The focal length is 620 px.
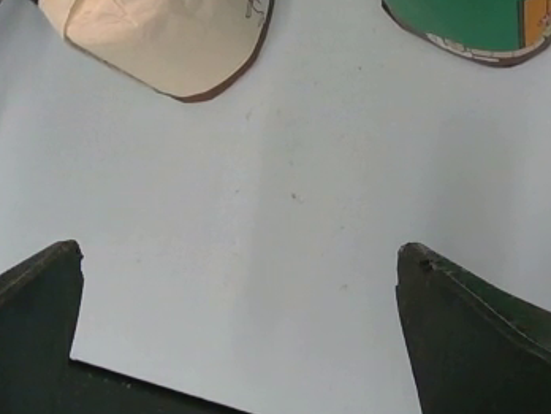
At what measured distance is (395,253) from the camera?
35.4 cm

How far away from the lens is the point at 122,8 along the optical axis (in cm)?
31.8

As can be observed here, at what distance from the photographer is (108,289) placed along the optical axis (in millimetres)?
431

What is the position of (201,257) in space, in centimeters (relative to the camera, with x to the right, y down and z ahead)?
(-4.8, 3.3, 40.5)

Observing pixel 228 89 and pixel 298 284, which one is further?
pixel 228 89

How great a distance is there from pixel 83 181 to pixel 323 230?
193 mm

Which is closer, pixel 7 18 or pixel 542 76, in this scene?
pixel 542 76

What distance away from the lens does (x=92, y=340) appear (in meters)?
0.43

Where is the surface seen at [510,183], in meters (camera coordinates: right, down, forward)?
(0.124, -0.013, 0.335)

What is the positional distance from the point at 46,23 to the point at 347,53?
26.5cm

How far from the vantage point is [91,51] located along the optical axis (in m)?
0.34

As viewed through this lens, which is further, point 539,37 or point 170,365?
point 170,365

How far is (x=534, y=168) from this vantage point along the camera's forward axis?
331 mm

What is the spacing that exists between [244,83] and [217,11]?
70 mm

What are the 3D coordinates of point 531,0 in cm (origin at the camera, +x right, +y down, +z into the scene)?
(11.3, -9.1, 27.6)

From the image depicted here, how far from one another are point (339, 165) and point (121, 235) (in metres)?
0.17

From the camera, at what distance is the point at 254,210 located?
394mm

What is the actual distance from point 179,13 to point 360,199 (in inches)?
5.78

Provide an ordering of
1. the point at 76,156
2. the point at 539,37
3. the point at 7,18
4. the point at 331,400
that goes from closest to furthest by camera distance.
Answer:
the point at 539,37 < the point at 331,400 < the point at 76,156 < the point at 7,18

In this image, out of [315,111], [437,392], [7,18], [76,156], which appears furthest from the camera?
[7,18]

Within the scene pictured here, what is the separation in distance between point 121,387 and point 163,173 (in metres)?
0.15

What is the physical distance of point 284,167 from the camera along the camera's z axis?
0.39 meters

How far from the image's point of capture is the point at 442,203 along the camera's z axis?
347 millimetres
